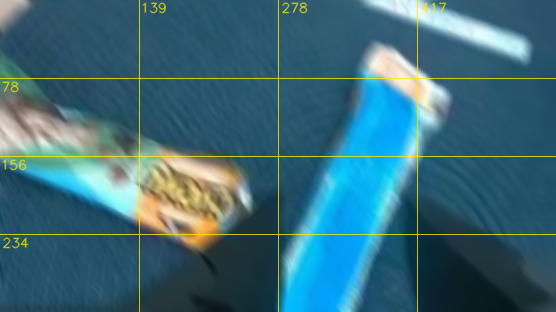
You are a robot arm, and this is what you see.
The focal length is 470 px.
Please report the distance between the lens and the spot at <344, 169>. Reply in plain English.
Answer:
The depth of the spot at <344, 169> is 18.8 cm.
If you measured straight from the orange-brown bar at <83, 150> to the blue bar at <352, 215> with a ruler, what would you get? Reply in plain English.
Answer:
The actual distance between the orange-brown bar at <83, 150> and the blue bar at <352, 215> is close to 10.3 cm.
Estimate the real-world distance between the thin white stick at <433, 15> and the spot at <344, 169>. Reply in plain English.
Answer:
The actual distance between the thin white stick at <433, 15> and the spot at <344, 169> is close to 9.4 cm.
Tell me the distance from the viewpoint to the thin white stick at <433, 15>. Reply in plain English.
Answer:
The z-distance from the camera to the thin white stick at <433, 15> is 22.1 cm.
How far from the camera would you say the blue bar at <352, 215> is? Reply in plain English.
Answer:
The distance from the camera to the blue bar at <352, 215> is 18.4 cm.
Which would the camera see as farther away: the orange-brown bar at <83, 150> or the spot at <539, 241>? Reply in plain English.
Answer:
Comparing how far the orange-brown bar at <83, 150> and the spot at <539, 241> are from the camera, the farther is the spot at <539, 241>.
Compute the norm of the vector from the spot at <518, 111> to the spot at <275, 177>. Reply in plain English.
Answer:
distance from the spot at <518, 111> to the spot at <275, 177> is roughly 12.0 cm
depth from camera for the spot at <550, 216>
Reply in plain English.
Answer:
The spot at <550, 216> sits 20.9 cm from the camera.
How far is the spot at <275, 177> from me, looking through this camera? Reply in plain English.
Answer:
The picture puts the spot at <275, 177> at a depth of 20.1 cm.
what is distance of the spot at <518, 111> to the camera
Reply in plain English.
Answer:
The distance from the camera to the spot at <518, 111> comes out to 21.7 cm.
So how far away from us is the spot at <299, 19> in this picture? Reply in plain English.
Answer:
Looking through the camera, the spot at <299, 19> is about 21.5 cm away.
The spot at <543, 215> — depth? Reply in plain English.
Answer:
Looking through the camera, the spot at <543, 215> is about 20.9 cm away.
